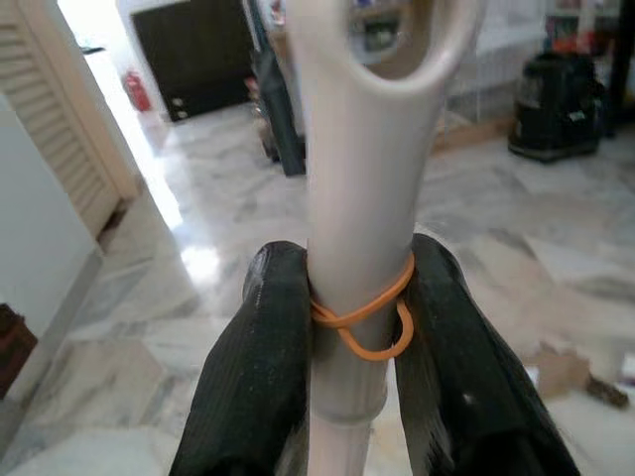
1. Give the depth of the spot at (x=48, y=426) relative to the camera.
Roughly 104 centimetres
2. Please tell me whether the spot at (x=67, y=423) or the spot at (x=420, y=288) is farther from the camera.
The spot at (x=67, y=423)
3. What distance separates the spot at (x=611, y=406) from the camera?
Roughly 83 centimetres
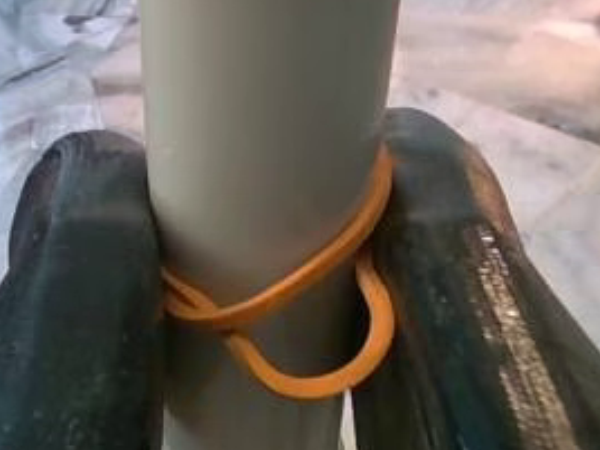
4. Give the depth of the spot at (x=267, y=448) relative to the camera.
Roughly 10 centimetres
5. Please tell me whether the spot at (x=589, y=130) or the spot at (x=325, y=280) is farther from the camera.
The spot at (x=589, y=130)
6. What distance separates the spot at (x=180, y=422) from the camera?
Roughly 9 centimetres
